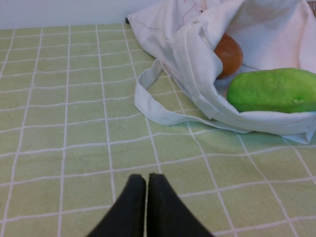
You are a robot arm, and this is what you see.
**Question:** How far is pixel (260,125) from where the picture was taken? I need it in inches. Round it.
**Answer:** 11

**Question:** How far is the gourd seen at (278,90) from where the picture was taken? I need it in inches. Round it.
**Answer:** 11

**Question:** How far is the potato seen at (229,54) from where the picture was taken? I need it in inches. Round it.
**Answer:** 15

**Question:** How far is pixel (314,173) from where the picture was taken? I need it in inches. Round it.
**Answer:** 12

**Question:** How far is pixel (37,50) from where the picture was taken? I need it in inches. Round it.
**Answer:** 18

